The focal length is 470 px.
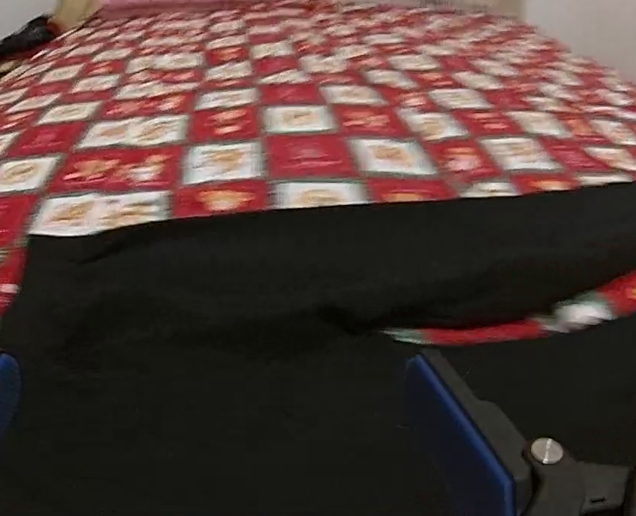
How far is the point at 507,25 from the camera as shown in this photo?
1278mm

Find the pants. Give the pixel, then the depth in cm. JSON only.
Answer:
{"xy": [222, 383], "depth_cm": 24.9}

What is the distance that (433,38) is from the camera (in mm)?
982

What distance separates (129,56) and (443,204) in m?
0.752

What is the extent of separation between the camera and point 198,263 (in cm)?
32.9

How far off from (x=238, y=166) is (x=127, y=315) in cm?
23.0

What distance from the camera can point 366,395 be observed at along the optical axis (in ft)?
0.826

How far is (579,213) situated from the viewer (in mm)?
398

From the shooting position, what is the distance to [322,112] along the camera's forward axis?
576mm

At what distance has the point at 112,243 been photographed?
1.128ft

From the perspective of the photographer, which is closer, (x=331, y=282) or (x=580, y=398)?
(x=580, y=398)

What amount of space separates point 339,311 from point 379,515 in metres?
0.128

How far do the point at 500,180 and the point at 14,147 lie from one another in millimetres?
601

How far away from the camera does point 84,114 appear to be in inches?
23.05

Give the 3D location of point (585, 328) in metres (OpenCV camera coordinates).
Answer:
(0.194, 0.052, 0.288)

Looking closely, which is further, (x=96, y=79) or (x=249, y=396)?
(x=96, y=79)

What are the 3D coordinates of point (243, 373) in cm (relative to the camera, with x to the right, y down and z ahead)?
(-4.1, 6.6, 25.6)

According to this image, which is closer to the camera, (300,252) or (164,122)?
(300,252)
